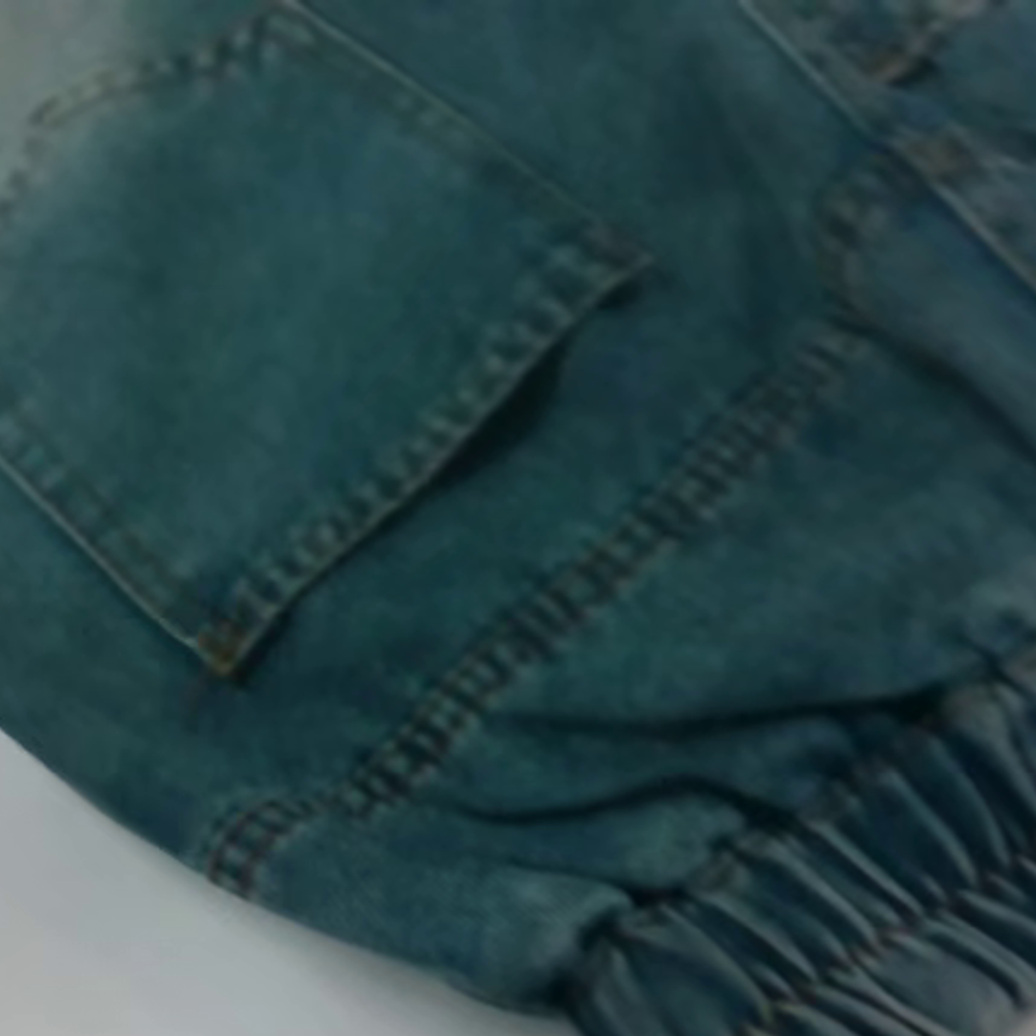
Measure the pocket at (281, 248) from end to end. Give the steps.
Real span ≈ 12.5 cm
Endpoints: (37, 503), (428, 96)
Span in pixels = √((428 - 37)² + (503 - 96)²) = 564 px
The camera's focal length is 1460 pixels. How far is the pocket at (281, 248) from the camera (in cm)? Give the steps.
Depth = focal length · real span / span in pixels = 1460 · 12.5 / 564 = 32.4 cm
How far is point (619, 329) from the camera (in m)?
0.290
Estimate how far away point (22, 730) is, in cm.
27.8
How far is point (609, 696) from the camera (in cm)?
25.3
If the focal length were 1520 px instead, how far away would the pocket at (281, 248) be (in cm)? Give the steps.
Depth = focal length · real span / span in pixels = 1520 · 12.5 / 564 = 33.7 cm
